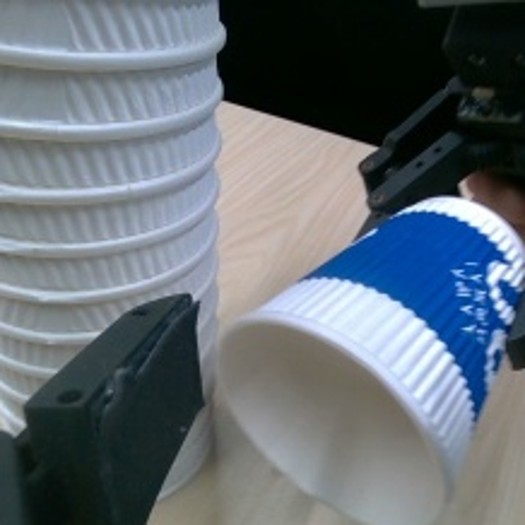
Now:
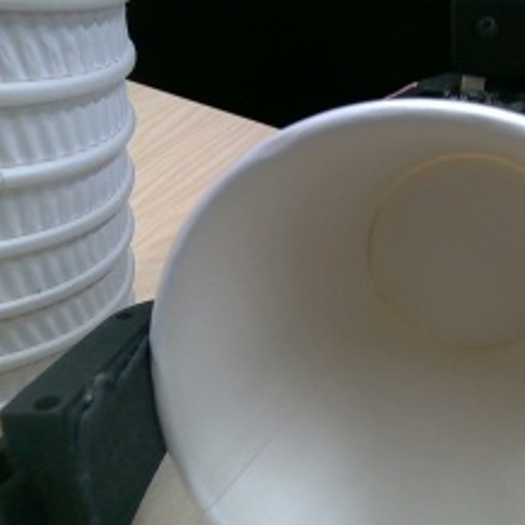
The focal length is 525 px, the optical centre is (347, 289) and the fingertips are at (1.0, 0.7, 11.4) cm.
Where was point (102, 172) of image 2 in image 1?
[197, 183]
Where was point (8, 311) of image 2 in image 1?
[128, 292]
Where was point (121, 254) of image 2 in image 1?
[209, 249]
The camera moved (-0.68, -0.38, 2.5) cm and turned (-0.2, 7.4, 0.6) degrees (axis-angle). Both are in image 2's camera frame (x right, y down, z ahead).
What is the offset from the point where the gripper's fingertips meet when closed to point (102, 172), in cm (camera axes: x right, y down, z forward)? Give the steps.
Match in image 1: (197, 183)
Lens distortion: small, but the shift is too small to rely on once the turn is undone
Depth by eye ≈ 11.5 cm
Right of the camera = (x - centre x) × depth / focal length = (102 - 347) × 11.5 / 525 = -5.4 cm
Down from the camera = (y - centre y) × depth / focal length = (172 - 289) × 11.5 / 525 = -2.6 cm
From the fingertips = (right, down, depth) - fingertips = (-5.4, -2.6, 11.5) - (1.0, 0.7, 11.4) = (-6.4, -3.3, 0.1) cm
If I closed now, would that point be between the fingertips? no
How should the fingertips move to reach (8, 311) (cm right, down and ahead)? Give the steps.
Match in image 1: (128, 292)
Lens distortion: small
Corrected for the turn = (128, 292) rotated by (0.2, -7.4, -0.6) degrees = (43, 293)
Parallax in x = 43 - 8 = 35 px
Pixels from centre = 43 - 347 = -304 px
Depth = (focal length × move right - pixels from centre × move ahead) / parallax = (525 × (-0.68) - (-304) × 2.5) / 35 = (-357 - (-760)) / 35 = 403 / 35 = 11.5 cm
Right of the camera = (x - centre x) × depth / focal length = (8 - 347) × 11.5 / 525 = -7.4 cm
Down from the camera = (y - centre y) × depth / focal length = (311 - 289) × 11.5 / 525 = 0.5 cm
From the fingertips = (right, down, depth) - fingertips = (-7.4, 0.5, 11.5) - (1.0, 0.7, 11.4) = (-8.4, -0.2, 0.1) cm
If I closed now, would that point be between the fingertips? no
